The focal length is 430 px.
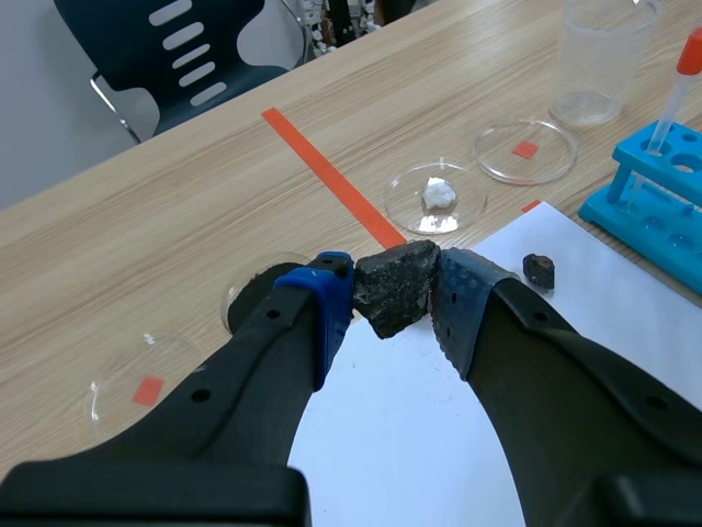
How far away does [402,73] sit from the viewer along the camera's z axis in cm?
53.5

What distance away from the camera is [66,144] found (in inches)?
40.92

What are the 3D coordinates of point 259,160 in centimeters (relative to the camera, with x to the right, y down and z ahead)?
(-10.6, -12.3, 47.7)

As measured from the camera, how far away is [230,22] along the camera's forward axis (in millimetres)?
1114

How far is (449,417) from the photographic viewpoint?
0.28 meters

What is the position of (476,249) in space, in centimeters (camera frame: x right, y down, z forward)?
(10.0, -1.8, 35.4)

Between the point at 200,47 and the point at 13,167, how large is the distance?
52.9 cm

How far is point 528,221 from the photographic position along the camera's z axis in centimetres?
36.4

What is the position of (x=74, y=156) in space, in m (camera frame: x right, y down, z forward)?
(-0.700, -0.287, 1.064)

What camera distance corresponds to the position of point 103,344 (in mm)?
362

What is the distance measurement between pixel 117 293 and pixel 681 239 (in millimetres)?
462

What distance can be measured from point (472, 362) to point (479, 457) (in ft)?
0.56

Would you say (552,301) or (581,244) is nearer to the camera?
(552,301)

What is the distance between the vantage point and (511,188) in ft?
1.28

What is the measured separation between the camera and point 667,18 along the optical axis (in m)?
0.51

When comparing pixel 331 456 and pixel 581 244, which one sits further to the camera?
pixel 581 244

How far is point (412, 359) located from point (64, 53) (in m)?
1.08

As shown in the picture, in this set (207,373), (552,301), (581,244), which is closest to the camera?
(207,373)

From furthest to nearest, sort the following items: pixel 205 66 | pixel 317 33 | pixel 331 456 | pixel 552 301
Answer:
pixel 317 33 → pixel 205 66 → pixel 552 301 → pixel 331 456

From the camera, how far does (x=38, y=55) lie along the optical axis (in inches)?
36.09

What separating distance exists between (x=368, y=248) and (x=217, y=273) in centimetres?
13.7

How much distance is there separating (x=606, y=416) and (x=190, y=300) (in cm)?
35.5
